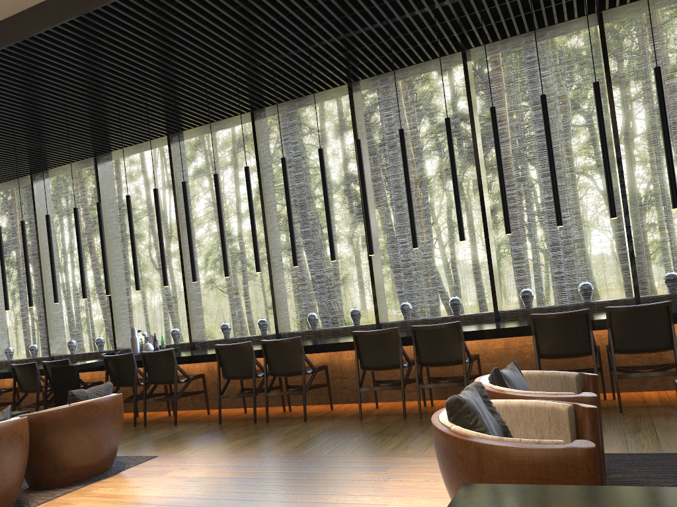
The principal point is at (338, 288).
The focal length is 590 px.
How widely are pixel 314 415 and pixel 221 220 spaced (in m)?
2.67

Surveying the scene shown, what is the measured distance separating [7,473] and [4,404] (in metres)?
4.98

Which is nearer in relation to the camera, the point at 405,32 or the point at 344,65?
the point at 405,32

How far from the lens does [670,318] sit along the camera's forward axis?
448cm

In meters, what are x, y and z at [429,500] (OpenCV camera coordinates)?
(0.48, 1.12, 3.10)

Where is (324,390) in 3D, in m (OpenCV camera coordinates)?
(-0.15, 1.14, 6.52)

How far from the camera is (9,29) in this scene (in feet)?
18.3

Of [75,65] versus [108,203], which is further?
[108,203]

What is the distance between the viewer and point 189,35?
5962 mm

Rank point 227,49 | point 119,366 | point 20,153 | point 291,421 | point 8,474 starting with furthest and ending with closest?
point 20,153
point 119,366
point 227,49
point 291,421
point 8,474

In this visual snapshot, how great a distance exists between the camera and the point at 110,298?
30.8 feet

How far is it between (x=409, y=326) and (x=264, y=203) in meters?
2.67

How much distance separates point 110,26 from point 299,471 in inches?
176

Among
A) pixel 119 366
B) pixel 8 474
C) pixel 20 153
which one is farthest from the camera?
pixel 20 153

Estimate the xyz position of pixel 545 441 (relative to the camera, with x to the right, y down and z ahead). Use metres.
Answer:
(0.68, 0.50, 1.91)

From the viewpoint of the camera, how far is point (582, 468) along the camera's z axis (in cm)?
184

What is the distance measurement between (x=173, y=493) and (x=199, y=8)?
4.29 m

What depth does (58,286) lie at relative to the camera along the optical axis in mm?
9937

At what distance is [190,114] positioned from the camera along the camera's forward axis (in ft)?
26.4

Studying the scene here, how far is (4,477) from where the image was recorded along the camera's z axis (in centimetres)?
366

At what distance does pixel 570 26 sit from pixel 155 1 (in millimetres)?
4465

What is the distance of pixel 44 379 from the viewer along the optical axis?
7.23 meters
